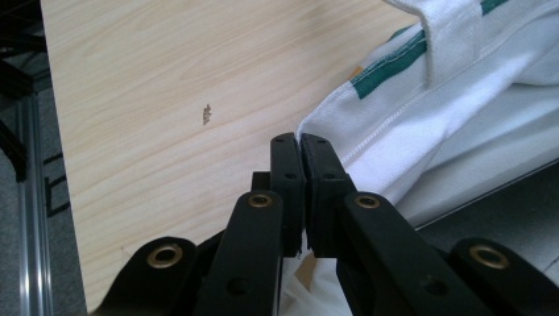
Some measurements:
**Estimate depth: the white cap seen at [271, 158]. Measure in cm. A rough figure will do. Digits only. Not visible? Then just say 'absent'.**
absent

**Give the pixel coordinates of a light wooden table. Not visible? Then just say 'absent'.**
[172, 99]

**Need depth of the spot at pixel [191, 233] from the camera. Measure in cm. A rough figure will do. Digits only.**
18

